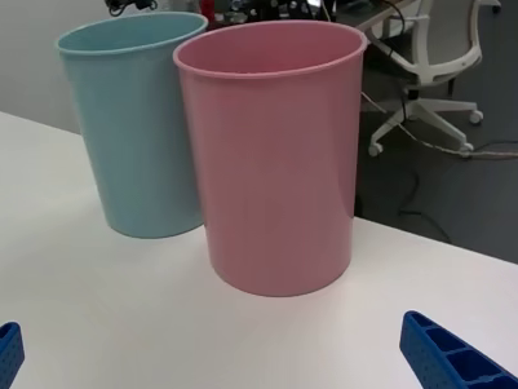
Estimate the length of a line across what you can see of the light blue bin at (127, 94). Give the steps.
Physical size ~ 26.1 cm
Opposite edges: (132, 16), (132, 235)
Apparent size = 235 - 16 = 219 px
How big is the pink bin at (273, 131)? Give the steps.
Physical size ~ 26.6 cm
Opposite edges: (270, 22), (270, 295)
Apparent size = 295 - 22 = 273 px
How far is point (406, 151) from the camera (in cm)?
243.3
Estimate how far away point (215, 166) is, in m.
0.433
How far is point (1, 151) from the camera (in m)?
0.849
